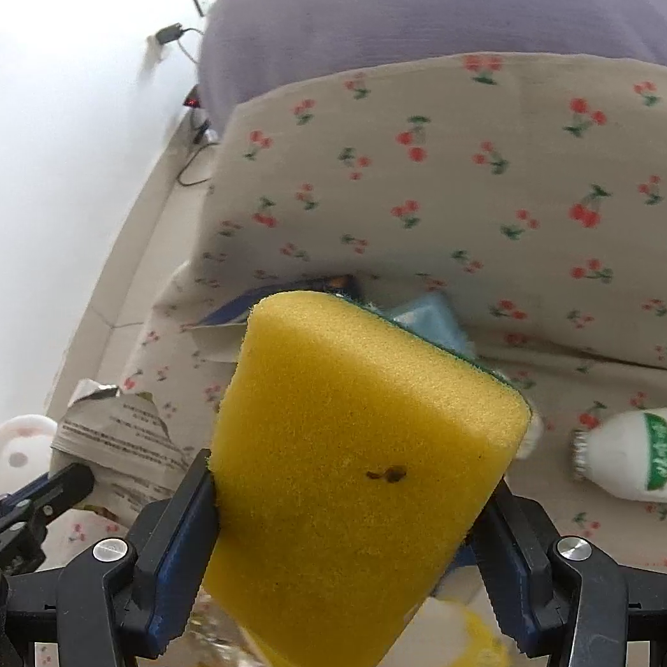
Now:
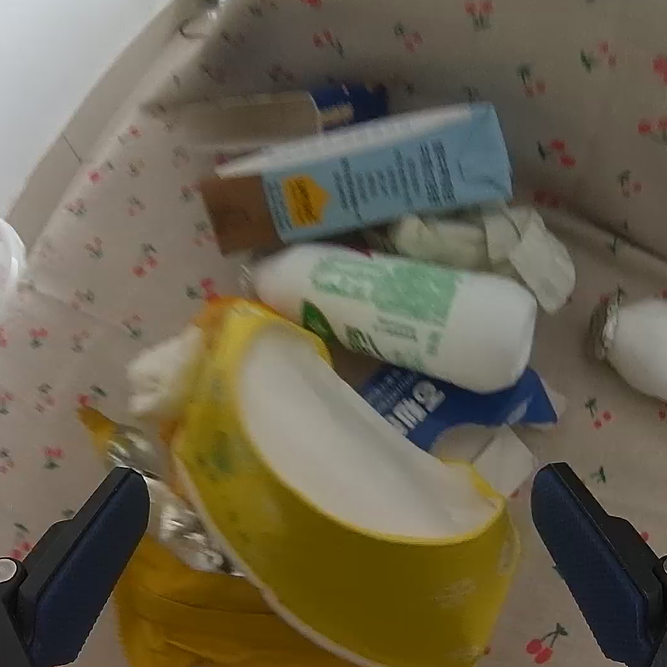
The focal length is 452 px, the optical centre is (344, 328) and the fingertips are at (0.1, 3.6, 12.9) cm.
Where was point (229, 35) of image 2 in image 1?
[210, 254]
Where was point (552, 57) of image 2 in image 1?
[478, 237]
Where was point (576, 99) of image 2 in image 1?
[510, 267]
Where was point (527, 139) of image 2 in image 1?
[480, 305]
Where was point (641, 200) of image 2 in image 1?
[596, 327]
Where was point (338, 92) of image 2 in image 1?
[315, 285]
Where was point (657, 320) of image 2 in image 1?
[623, 435]
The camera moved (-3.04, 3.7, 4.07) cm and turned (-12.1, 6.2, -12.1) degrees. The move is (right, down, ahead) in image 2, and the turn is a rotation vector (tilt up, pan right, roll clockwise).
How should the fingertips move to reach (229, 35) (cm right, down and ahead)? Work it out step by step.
Same point in image 1: (210, 254)
Lens distortion: too large to triangulate
Estimated depth ≈ 19.2 cm
Right of the camera ≈ -6.0 cm
Down from the camera ≈ -15.1 cm
Offset = (right, down, depth) - fingertips = (-6.0, -15.1, 19.2) - (0.1, 3.6, 12.9) = (-6.1, -18.7, 6.3) cm
Would the fingertips close on that exact spot? no
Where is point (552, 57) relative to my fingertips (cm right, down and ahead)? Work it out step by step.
Same point in image 1: (478, 237)
Lens distortion: too large to triangulate
Estimated depth ≈ 13.6 cm
Right of the camera ≈ 7.9 cm
Down from the camera ≈ -10.3 cm
Offset = (right, down, depth) - fingertips = (7.9, -10.3, 13.6) - (0.1, 3.6, 12.9) = (7.8, -13.9, 0.7) cm
Would the fingertips close on that exact spot? no
